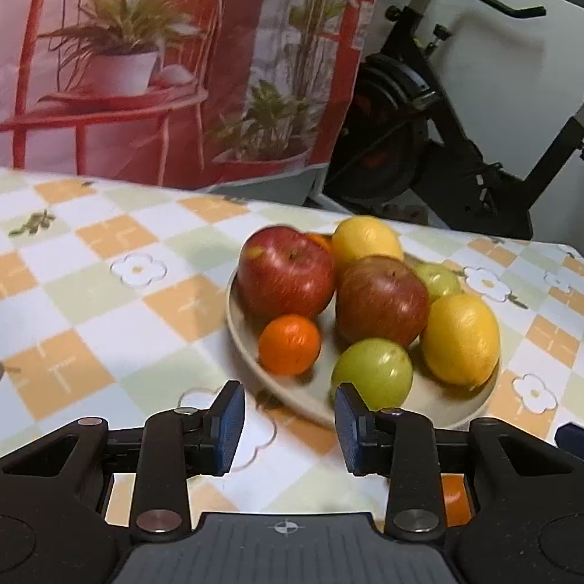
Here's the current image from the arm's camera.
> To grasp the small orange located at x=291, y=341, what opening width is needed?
0.036 metres
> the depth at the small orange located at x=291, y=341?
0.248 metres
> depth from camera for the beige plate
0.262 metres
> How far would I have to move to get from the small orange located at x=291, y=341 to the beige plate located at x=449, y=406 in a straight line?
0.114 metres
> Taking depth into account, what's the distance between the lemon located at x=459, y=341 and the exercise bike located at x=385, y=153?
1.143 metres
